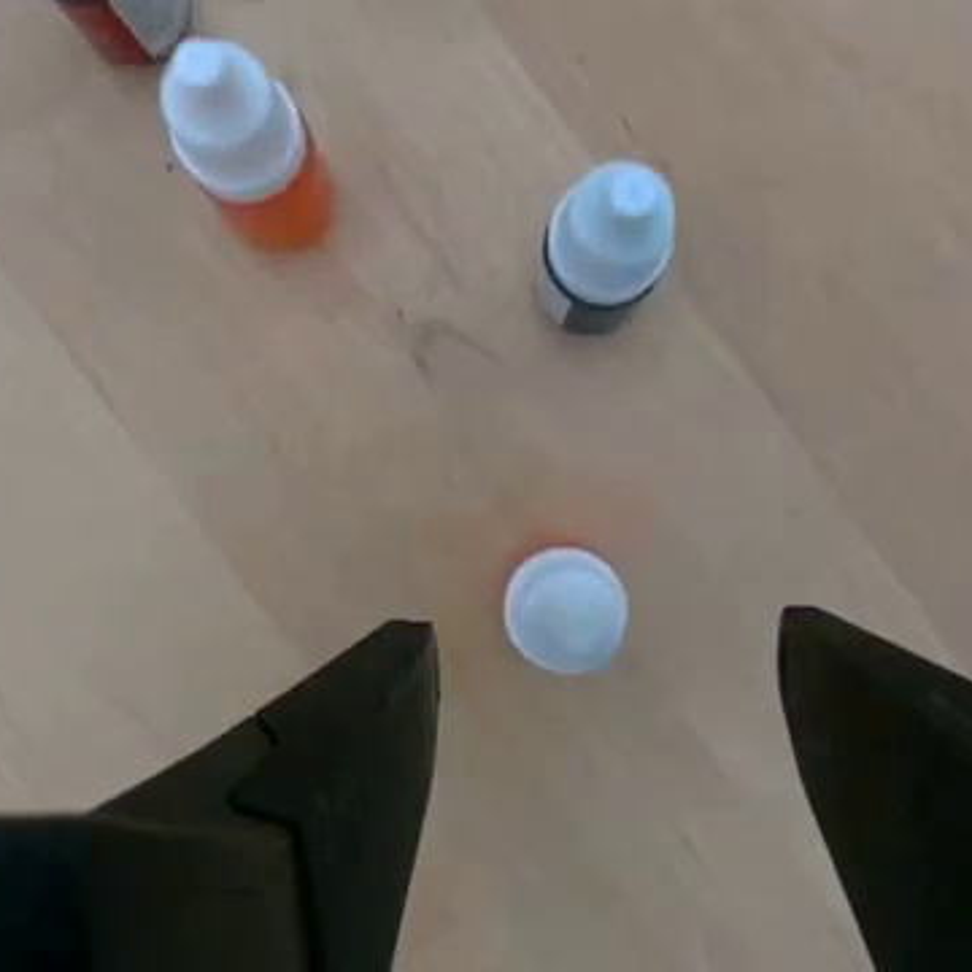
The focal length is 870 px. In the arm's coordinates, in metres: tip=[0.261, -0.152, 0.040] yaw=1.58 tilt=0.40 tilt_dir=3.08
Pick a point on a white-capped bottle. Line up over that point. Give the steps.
White-capped bottle: at (565, 608)
Where the gripper would land: (611, 639)
Error right in the picture ≈ -0.006 m
Error up in the picture ≈ 0.003 m
Picture right, in the arm's axes = (cos(yaw), sin(yaw)) = (cos(1.58), sin(1.58)) = (-0.009, 1.000)
Picture up, in the arm's axes = (-sin(yaw), cos(yaw)) = (-1.000, -0.009)
Move = error right × picture right + error up × picture up = -0.006 × (-0.009, 1.000) + 0.003 × (-1.000, -0.009) = (-0.003, -0.006) m
Goal = tip + move = (0.261, -0.152) + (-0.003, -0.006) = (0.258, -0.158) m
Length of the move = √((-0.003)² + (-0.006)²) = 0.007 m
Already lined up (within 0.02 m)? 0.007 < 0.02, so yes
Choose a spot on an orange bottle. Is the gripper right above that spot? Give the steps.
Orange bottle: at (247, 141)
Where the gripper would land: (611, 639)
Error right in the picture ≈ -0.047 m
Error up in the picture ≈ 0.063 m
Picture right, in the arm's axes = (cos(yaw), sin(yaw)) = (cos(1.58), sin(1.58)) = (-0.009, 1.000)
Picture up, in the arm's axes = (-sin(yaw), cos(yaw)) = (-1.000, -0.009)
Move = error right × picture right + error up × picture up = -0.047 × (-0.009, 1.000) + 0.063 × (-1.000, -0.009) = (-0.063, -0.048) m
Goal = tip + move = (0.261, -0.152) + (-0.063, -0.048) = (0.198, -0.200) m
Length of the move = √((-0.063)² + (-0.048)²) = 0.079 m
Lined up (within 0.02 m)? 0.079 ≥ 0.02, so no
